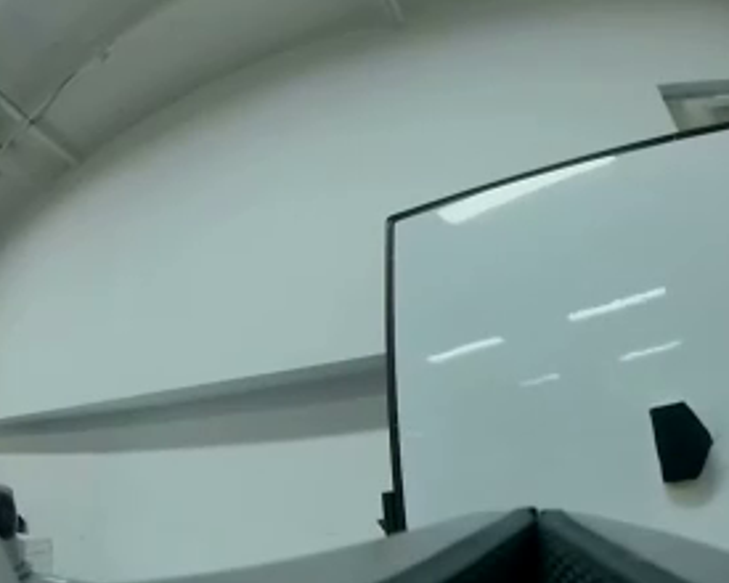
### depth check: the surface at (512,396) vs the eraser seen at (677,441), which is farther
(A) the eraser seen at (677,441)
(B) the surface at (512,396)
B

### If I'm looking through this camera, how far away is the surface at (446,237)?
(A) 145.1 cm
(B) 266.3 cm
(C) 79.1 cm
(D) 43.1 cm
C

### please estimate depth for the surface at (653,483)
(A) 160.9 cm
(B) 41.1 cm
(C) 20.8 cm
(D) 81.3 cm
B

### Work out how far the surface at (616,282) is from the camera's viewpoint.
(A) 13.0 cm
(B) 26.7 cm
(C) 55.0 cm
C

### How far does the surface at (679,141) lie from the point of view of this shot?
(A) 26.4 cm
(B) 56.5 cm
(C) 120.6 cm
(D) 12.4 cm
B

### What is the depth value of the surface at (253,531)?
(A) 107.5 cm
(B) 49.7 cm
A

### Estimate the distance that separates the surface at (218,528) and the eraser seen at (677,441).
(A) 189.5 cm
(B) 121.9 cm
B

